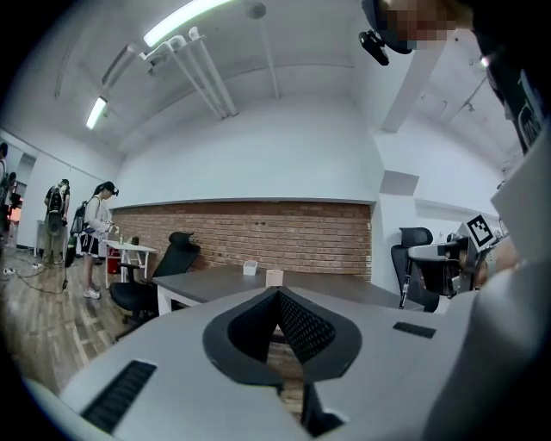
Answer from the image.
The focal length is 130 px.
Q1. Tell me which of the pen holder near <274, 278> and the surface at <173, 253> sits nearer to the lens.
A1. The closer one is the pen holder near <274, 278>.

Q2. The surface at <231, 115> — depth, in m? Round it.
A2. Roughly 1.61 m.

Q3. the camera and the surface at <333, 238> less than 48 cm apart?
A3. no

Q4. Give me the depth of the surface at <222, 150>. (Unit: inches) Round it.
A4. Estimated at 58 in.

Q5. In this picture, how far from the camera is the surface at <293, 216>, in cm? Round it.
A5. 128 cm from the camera.

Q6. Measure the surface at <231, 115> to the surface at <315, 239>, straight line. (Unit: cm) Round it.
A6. About 212 cm.

